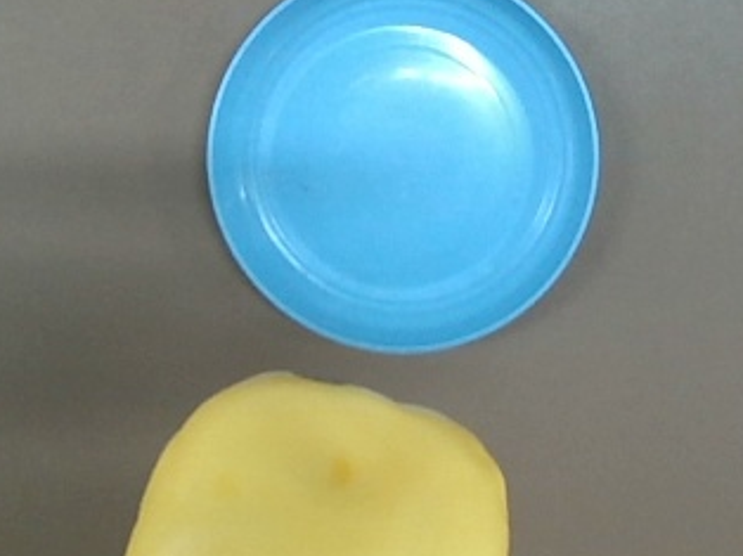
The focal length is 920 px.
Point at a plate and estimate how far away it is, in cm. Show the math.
Location: (401, 157)
Edge pixels: (209, 157), (597, 157)
Size in pixels = 597 - 209 = 388 px
Actual size: about 19.7 cm
Depth = focal length * actual size / size in pixels = 920 * 19.7 / 388 = 46.7 cm
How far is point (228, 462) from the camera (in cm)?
12.7
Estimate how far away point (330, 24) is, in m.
0.461
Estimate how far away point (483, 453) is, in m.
0.145
